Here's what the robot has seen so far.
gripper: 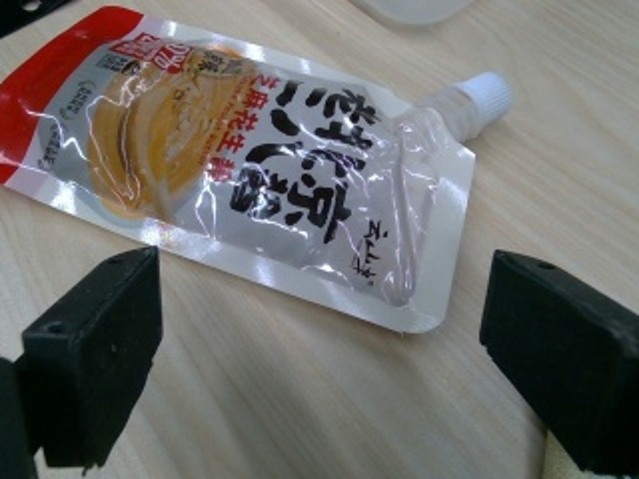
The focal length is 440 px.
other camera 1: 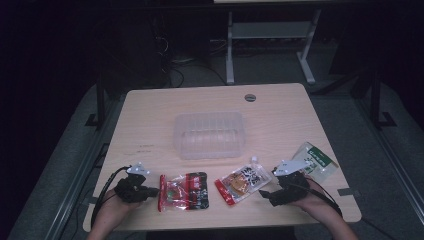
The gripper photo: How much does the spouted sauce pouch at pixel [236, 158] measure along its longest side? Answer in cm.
16.2 centimeters or so.
